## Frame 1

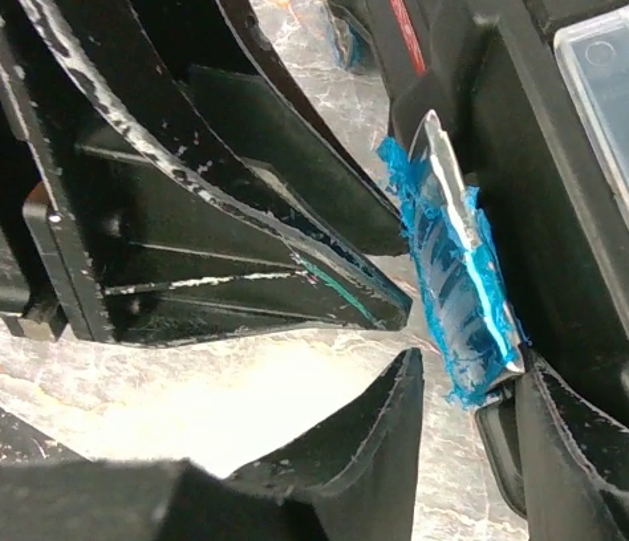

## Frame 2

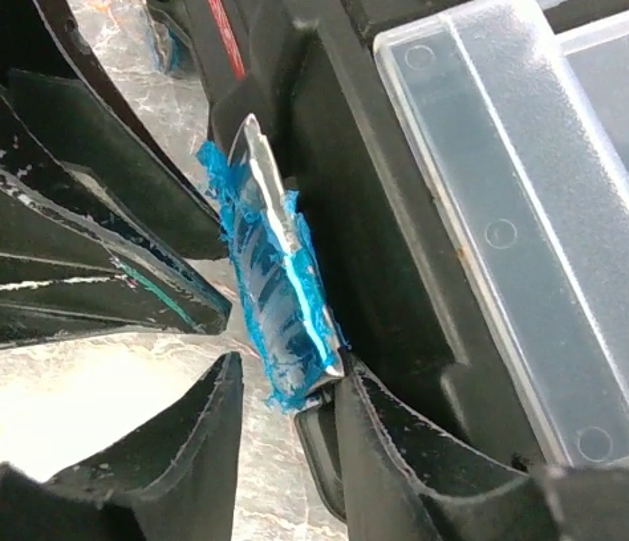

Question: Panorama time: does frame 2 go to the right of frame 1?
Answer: yes

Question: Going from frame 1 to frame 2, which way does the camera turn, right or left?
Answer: right

